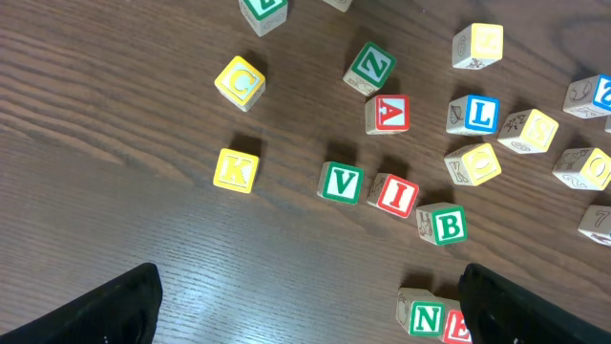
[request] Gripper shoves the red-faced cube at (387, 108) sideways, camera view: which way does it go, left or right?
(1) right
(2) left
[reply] 1
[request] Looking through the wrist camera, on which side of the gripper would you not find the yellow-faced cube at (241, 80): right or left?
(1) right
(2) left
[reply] 1
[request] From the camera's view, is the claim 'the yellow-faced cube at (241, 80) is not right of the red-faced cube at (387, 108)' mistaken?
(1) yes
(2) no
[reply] 2
